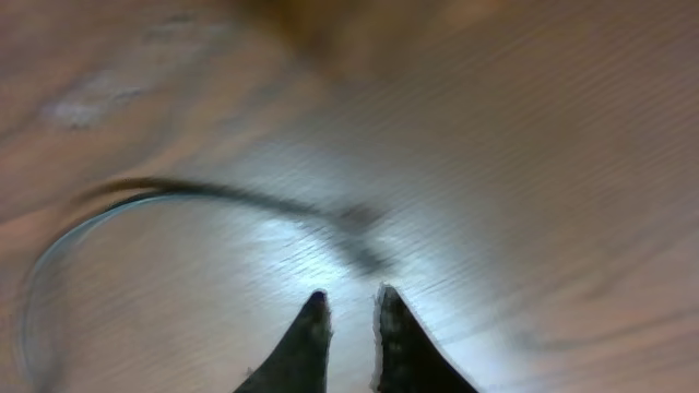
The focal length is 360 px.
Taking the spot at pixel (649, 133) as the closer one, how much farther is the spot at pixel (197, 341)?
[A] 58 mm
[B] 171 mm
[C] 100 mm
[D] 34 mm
[D] 34 mm
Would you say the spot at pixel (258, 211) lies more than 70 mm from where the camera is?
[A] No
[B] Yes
[B] Yes
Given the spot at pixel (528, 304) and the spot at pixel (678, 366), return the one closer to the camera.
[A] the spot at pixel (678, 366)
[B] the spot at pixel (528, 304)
[B] the spot at pixel (528, 304)
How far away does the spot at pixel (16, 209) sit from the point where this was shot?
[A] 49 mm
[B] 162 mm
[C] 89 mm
[B] 162 mm
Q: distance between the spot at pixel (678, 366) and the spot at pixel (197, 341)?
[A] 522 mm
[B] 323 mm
[B] 323 mm
